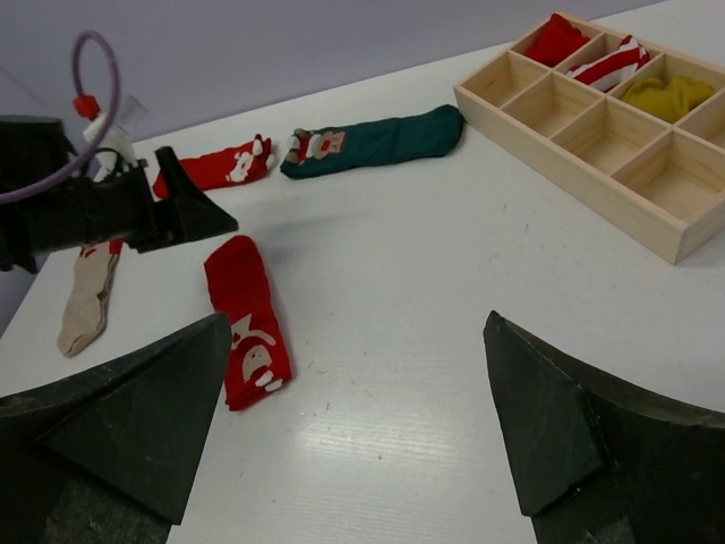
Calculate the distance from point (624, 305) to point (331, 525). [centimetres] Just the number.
31.8
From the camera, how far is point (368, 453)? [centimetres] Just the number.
40.3
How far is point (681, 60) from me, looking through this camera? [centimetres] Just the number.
43.1
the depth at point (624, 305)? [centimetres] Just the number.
38.4
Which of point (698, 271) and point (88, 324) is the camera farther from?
point (88, 324)
